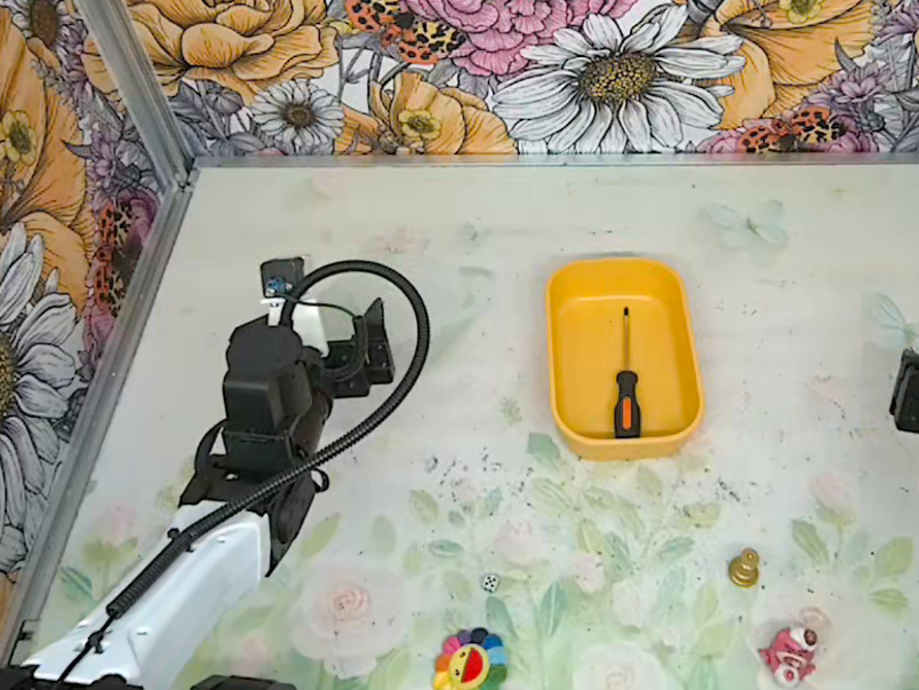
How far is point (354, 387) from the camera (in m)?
0.794
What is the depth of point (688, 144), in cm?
127.0
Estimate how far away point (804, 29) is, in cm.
110.8
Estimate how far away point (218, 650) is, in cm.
82.6
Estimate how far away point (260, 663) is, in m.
0.816
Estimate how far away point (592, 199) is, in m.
1.208
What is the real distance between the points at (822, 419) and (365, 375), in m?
0.518
